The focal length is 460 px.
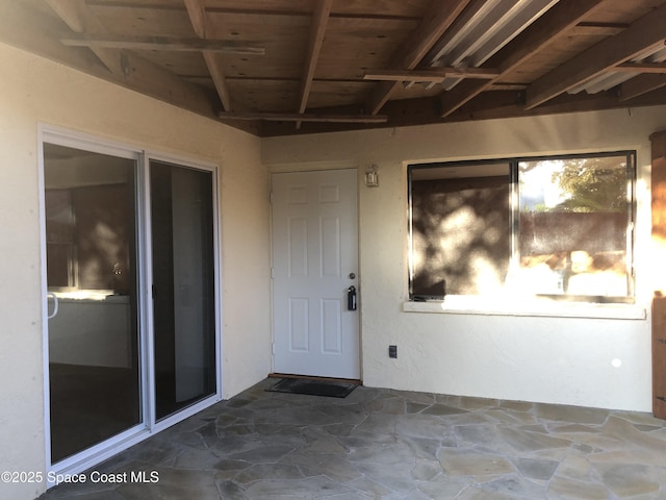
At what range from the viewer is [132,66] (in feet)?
10.00

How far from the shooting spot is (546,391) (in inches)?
154

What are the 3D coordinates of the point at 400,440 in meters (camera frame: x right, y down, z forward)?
(0.47, 1.34, 3.23)

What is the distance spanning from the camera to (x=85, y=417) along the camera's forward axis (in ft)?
9.51

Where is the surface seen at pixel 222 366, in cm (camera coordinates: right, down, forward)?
(-98, 103, 406)

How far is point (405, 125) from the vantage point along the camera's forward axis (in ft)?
14.0

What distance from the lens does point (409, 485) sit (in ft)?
8.63

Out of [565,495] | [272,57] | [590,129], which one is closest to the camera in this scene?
[565,495]

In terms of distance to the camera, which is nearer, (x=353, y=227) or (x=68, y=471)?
(x=68, y=471)

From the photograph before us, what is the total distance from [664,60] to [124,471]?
4247mm

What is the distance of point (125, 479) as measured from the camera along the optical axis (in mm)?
2715

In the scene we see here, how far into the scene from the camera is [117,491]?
2.59 m

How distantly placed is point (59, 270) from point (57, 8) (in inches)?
55.6

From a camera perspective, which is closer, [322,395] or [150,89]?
[150,89]

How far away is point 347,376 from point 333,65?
2.93 m

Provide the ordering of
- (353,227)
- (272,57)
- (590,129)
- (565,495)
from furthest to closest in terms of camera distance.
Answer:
(353,227), (590,129), (272,57), (565,495)

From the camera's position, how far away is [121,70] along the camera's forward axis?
9.72 ft

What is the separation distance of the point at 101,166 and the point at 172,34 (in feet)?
3.16

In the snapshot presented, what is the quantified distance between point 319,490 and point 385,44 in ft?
8.89

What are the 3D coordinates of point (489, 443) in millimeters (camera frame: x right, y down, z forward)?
(1082, 1333, 3162)

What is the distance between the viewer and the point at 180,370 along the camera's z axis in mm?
3678

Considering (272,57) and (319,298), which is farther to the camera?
(319,298)

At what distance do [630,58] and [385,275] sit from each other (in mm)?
2480
